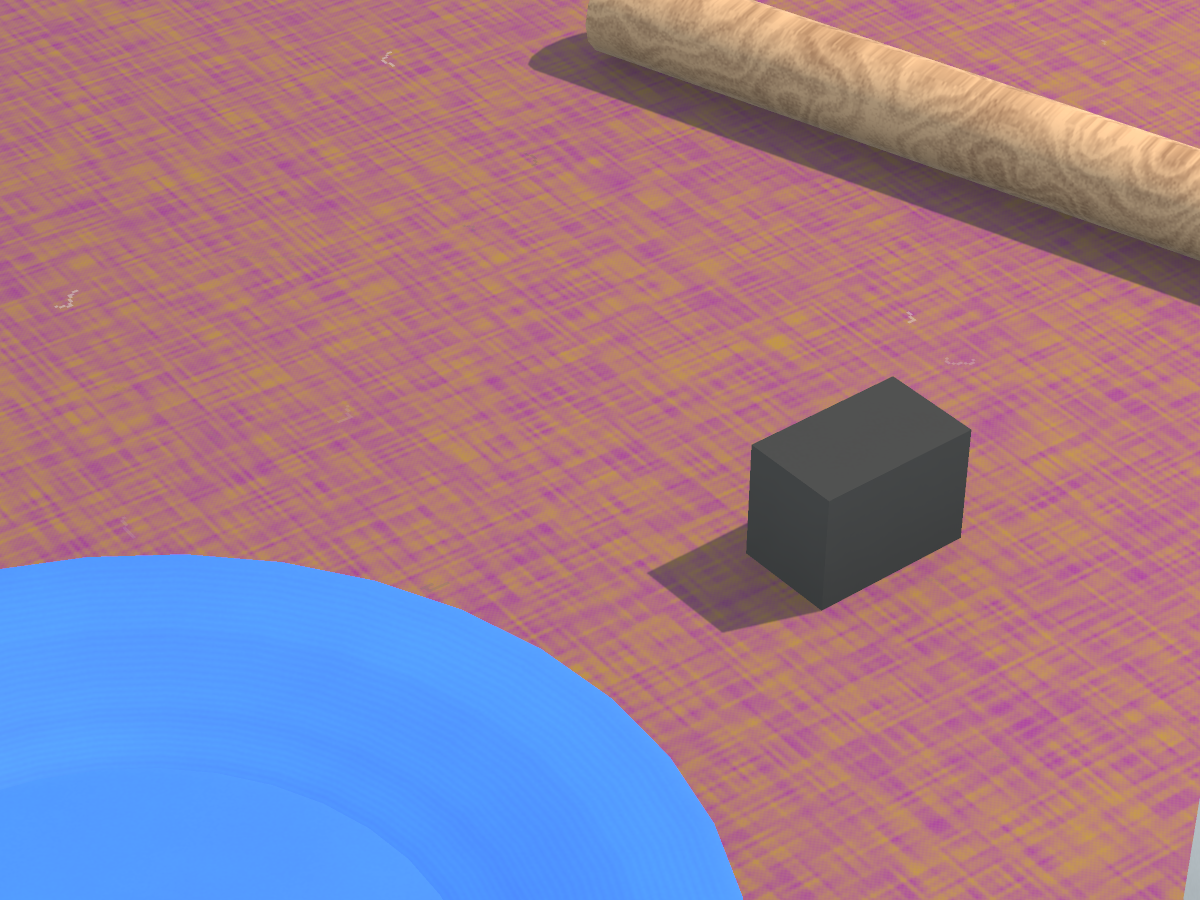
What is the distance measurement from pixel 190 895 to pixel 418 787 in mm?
49

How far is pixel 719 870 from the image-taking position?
610 millimetres

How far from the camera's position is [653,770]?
632mm

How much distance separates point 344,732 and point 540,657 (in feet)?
0.134

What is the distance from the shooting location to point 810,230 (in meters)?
0.812

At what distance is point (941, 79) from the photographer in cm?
82.0

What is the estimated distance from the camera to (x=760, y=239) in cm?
80.9

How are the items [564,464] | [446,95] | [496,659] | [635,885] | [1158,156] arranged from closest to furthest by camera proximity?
[635,885] < [496,659] < [564,464] < [1158,156] < [446,95]

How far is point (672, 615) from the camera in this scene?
2.284ft

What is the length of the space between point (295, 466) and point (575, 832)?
0.142 meters

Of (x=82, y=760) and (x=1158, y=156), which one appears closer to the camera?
(x=82, y=760)

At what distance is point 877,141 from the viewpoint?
83.0 cm

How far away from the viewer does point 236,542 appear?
71.3 cm

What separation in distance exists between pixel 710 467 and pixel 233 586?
0.118 m

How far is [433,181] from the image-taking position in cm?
82.8

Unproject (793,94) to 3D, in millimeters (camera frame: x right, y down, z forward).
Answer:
(48, -88, 836)

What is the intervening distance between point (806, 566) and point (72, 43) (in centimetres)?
28.8

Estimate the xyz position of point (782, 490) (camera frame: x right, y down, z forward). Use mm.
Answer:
(38, 8, 693)

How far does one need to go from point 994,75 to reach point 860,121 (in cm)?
6.0

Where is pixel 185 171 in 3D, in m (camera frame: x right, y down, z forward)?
(-0.102, -0.069, 0.830)

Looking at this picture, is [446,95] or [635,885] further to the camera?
[446,95]

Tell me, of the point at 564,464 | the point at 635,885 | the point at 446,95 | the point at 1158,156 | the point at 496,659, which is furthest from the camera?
the point at 446,95
